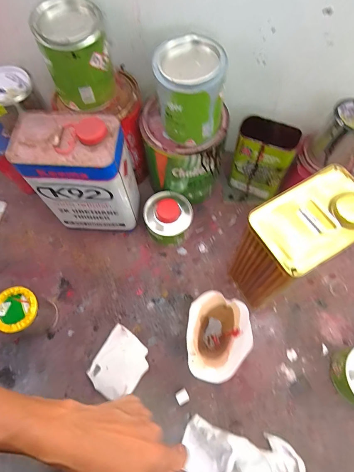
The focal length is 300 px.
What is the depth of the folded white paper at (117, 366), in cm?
56.6
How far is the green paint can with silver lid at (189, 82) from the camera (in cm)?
49.1
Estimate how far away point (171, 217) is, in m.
0.622
